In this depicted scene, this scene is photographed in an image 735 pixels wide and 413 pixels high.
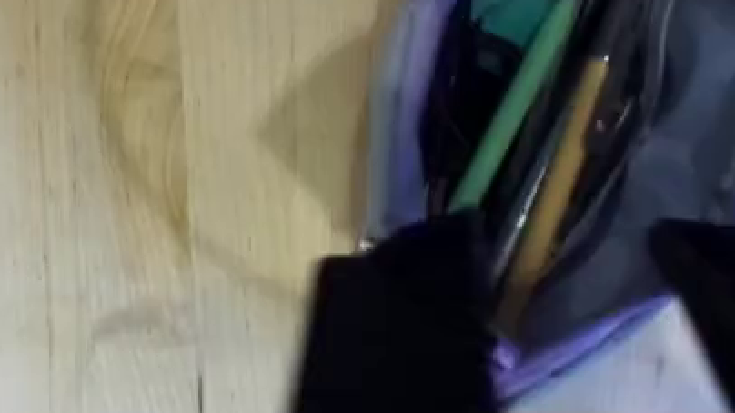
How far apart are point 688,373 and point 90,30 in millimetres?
300

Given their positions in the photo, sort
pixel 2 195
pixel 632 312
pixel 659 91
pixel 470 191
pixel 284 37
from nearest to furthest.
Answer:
pixel 632 312 → pixel 659 91 → pixel 470 191 → pixel 284 37 → pixel 2 195

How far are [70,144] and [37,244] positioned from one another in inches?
1.86

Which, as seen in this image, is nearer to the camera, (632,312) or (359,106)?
(632,312)

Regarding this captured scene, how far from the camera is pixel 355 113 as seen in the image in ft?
0.909

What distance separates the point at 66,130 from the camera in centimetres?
28.5

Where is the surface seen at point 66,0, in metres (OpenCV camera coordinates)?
(-0.120, -0.082, 0.273)

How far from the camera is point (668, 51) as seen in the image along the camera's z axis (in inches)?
8.18

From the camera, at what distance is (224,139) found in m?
0.282

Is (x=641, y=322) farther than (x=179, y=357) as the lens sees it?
No

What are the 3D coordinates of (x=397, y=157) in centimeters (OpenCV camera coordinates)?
(0.9, -1.5, 19.5)

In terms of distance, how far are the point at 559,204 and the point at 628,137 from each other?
0.107ft

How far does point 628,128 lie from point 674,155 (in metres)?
0.021

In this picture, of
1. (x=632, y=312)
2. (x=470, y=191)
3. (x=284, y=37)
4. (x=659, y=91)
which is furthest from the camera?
(x=284, y=37)

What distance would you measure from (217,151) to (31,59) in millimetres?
82

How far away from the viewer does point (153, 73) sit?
0.911 feet

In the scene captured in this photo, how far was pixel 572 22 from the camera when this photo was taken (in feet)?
0.755

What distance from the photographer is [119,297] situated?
301 mm

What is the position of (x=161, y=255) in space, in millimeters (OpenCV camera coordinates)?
(-89, 21, 295)

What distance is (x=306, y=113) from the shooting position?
0.913ft

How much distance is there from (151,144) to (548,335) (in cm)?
17.9

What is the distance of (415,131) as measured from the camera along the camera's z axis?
19.7 cm

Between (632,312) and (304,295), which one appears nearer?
(632,312)
